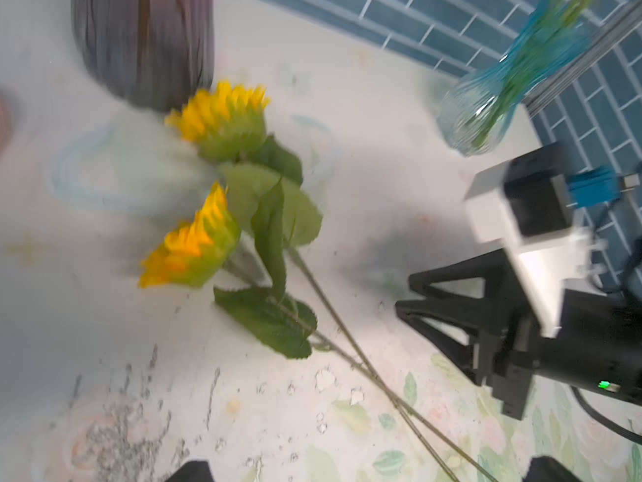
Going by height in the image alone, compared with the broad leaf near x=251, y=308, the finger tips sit lower.
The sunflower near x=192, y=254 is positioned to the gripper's left.
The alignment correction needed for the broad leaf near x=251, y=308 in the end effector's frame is 9.5 centimetres to the left and 5.8 centimetres down.
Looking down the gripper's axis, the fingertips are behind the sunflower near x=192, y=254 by 13.1 centimetres.
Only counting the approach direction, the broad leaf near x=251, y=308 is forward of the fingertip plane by 16.9 centimetres.
